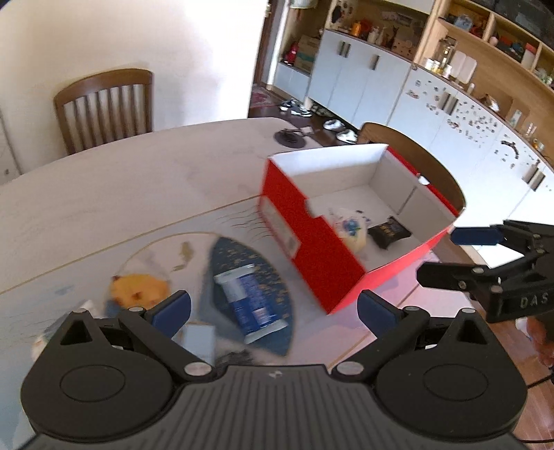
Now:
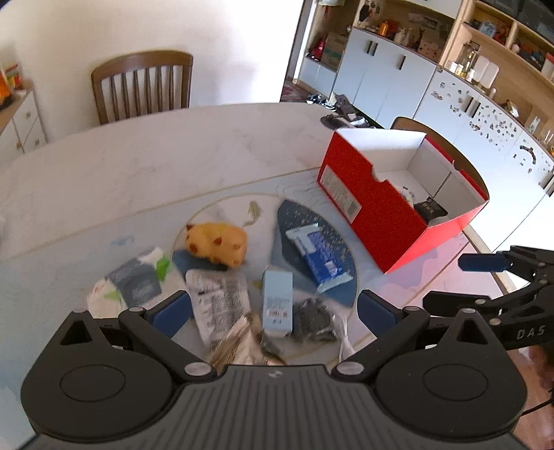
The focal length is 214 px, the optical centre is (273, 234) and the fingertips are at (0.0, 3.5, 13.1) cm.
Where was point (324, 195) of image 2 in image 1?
[265, 227]
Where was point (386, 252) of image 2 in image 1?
[328, 291]
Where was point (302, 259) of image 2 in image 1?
[230, 306]
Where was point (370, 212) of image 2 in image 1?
[307, 248]
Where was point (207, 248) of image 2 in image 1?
[129, 302]
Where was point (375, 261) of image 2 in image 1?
[319, 300]
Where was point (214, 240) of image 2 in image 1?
[133, 295]
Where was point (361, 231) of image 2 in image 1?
[302, 268]
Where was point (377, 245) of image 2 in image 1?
[318, 283]
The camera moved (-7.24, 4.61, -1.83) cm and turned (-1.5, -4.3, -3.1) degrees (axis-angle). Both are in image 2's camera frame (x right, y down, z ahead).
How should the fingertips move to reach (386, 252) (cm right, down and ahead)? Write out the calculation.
In image 1: (328, 291)
Lens distortion: too large to triangulate
Depth ≈ 26.3 cm
Right of the camera ≈ 15.6 cm
Down from the camera ≈ 2.5 cm
Offset = (right, down, depth) - fingertips = (15.6, 2.5, 26.3) - (0.0, 3.5, 13.1) = (15.6, -1.0, 13.2) cm
Is that point where the fingertips would close? no
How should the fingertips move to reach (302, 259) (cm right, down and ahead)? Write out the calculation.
In image 1: (230, 306)
Lens distortion: small
Without the rotation = (230, 306) rotated by (1.5, 4.3, 3.1) degrees = (243, 297)
Parallax in x = 243 - 302 = -59 px
Pixels from centre = 243 - 273 = -30 px
Depth = (focal length · move right - pixels from centre · move ahead) / parallax = (214 · (-7.24) - (-30) · (-1.83)) / (-59) = (-1549.36 - 54.9) / (-59) = -1604.26 / (-59) = 27.2 cm
Right of the camera = (x - centre x) · depth / focal length = (302 - 273) · 27.2 / 214 = 3.7 cm
Down from the camera = (y - centre y) · depth / focal length = (259 - 234) · 27.2 / 214 = 3.2 cm
Offset = (right, down, depth) - fingertips = (3.7, 3.2, 27.2) - (0.0, 3.5, 13.1) = (3.7, -0.3, 14.1) cm
Is that point where the fingertips would close? no
